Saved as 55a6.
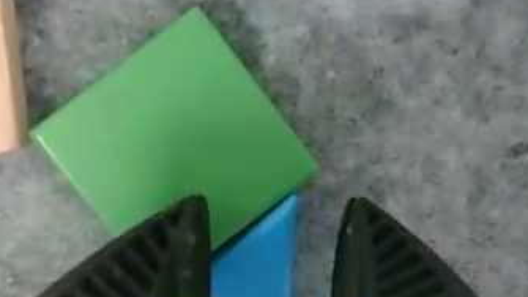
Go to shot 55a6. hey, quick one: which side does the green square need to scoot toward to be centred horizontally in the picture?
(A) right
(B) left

A

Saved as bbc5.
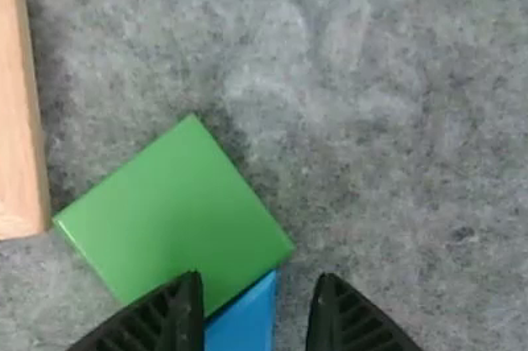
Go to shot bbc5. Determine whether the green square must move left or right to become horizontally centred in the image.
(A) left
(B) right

B

